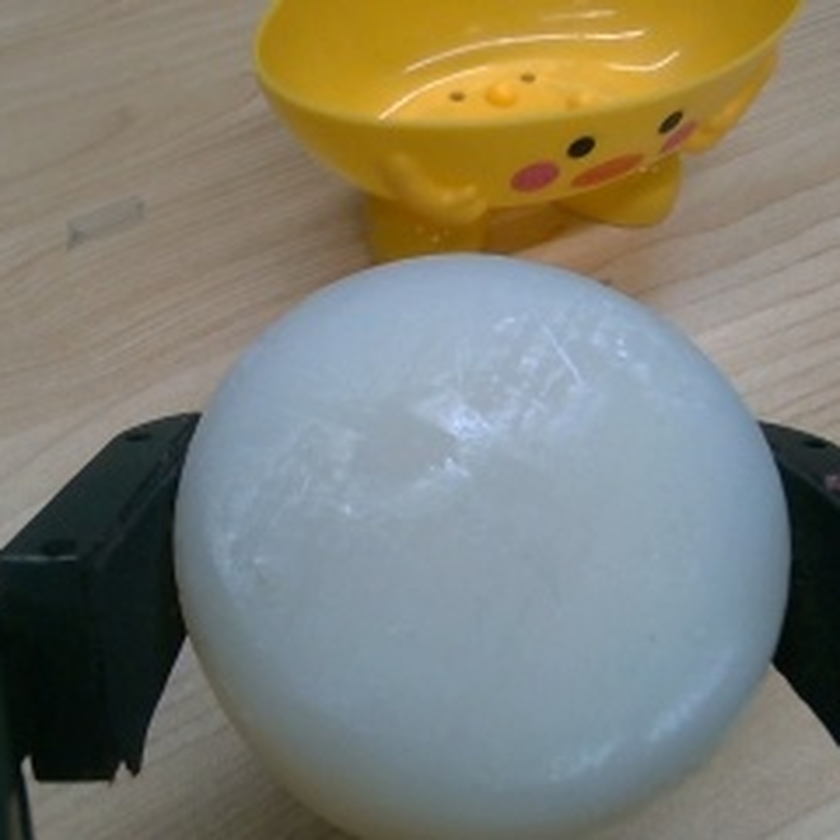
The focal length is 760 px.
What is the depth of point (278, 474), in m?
0.076
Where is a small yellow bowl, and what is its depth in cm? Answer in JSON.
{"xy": [519, 64], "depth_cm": 19.2}
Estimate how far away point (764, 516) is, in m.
0.077
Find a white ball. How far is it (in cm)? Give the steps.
Position in the image: (484, 544)
Edge pixels: (176, 547), (785, 547)
Size in the image = 785 − 176 = 609 px
True size ≈ 6.2 cm
Distance from the camera = focal length × true size ÷ size in the image = 760 × 6.2 ÷ 609 = 7.7 cm
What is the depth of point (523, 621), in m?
0.069
